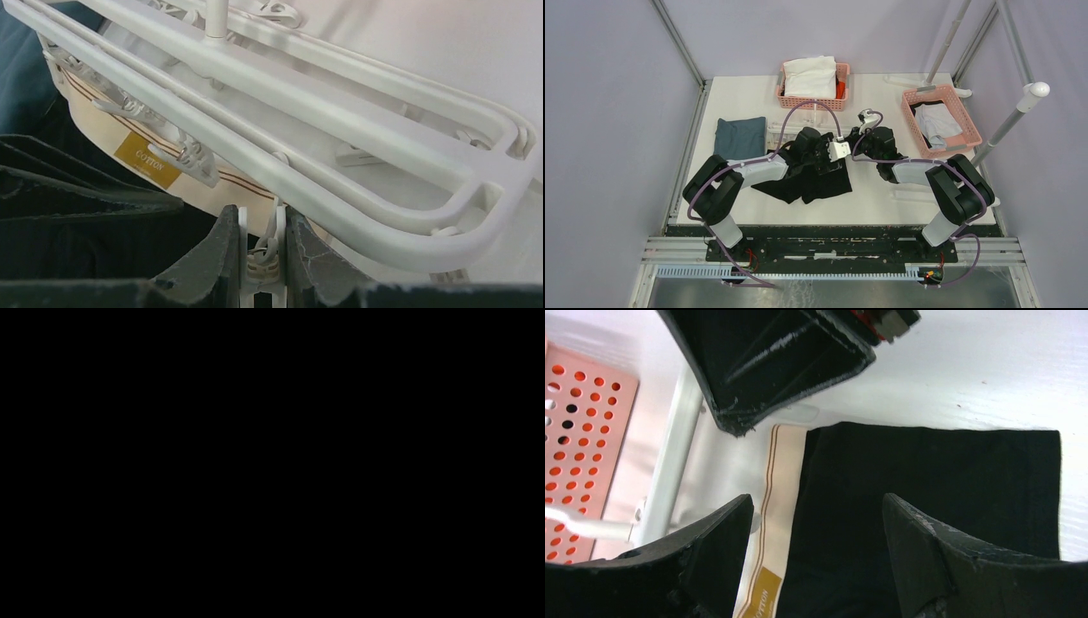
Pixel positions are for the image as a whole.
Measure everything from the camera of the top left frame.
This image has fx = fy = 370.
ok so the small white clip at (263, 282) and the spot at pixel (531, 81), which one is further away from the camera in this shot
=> the spot at pixel (531, 81)
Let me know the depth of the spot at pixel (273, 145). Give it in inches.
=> about 6 in
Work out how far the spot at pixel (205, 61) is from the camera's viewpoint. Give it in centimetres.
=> about 21 cm
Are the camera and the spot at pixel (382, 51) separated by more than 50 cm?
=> nope
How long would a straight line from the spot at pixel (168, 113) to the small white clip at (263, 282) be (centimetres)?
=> about 8 cm
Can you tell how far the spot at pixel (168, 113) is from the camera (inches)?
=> about 7 in
